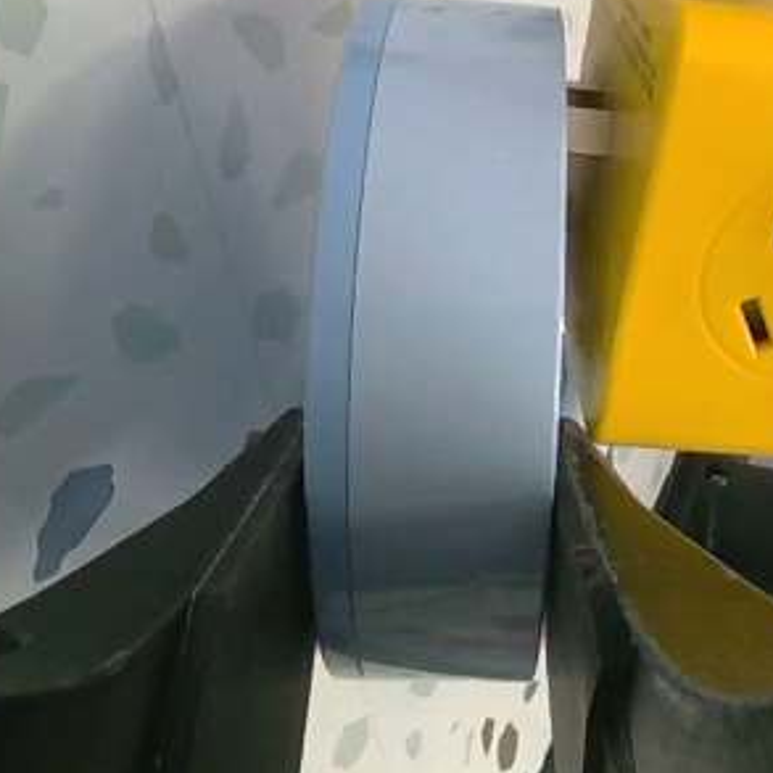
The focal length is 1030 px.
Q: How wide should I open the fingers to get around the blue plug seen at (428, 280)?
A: 2.7 cm, roughly.
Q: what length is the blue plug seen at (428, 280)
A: 8.6 cm.
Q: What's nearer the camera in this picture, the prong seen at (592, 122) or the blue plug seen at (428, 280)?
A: the blue plug
